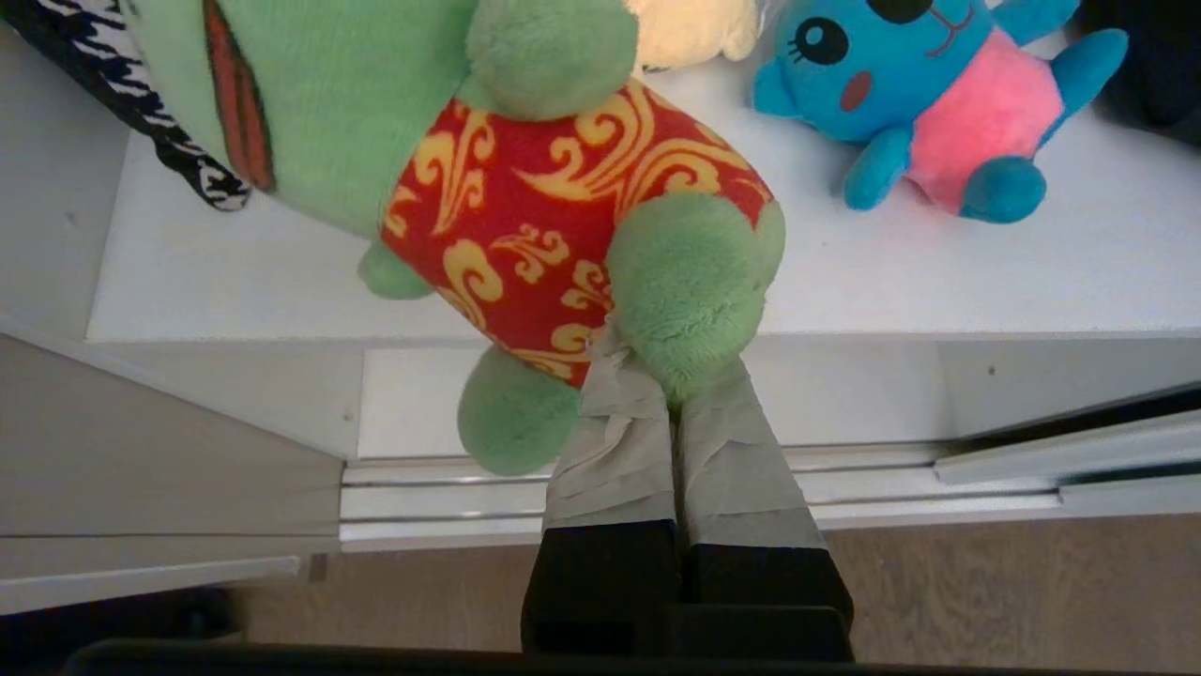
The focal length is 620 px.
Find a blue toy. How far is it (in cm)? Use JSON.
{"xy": [911, 78], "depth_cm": 31.3}
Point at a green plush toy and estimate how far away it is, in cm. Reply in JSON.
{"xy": [444, 123], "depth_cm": 11.7}
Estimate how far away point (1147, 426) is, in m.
0.51
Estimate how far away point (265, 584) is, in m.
0.73
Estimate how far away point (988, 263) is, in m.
0.36
